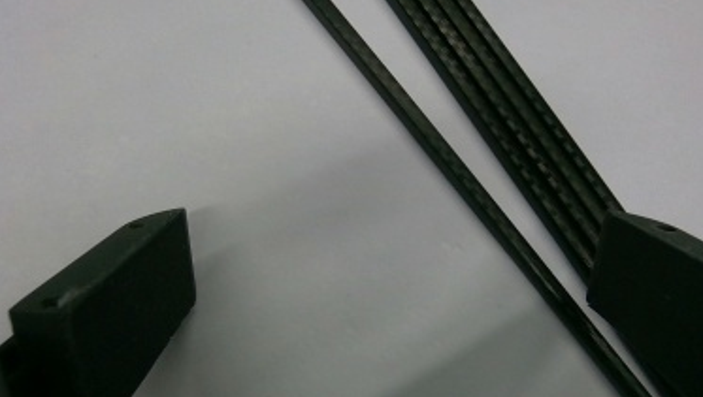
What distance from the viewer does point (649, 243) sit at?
0.07m

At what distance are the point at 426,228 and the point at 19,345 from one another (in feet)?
0.29

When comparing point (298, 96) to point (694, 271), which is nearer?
point (694, 271)

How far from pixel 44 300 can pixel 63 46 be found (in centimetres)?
9.7

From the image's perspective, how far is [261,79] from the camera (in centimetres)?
12.1

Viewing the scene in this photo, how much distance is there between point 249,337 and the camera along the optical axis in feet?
0.33

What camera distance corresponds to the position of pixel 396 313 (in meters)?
0.11

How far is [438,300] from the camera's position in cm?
10.8

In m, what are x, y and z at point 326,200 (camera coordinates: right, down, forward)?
(-0.007, 0.000, 0.111)

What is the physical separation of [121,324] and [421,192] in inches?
3.07

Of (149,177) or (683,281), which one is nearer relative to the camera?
(683,281)

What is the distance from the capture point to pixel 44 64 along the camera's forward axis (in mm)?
117

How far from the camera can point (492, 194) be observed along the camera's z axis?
0.12m

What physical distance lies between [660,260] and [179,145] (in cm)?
11.3

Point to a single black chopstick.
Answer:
[445, 158]

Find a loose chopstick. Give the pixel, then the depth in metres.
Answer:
(481,204), 0.113 metres

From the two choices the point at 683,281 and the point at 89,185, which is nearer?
the point at 683,281

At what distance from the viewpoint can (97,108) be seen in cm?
11.4

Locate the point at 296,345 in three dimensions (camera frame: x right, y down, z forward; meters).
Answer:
(-0.014, 0.037, 0.102)
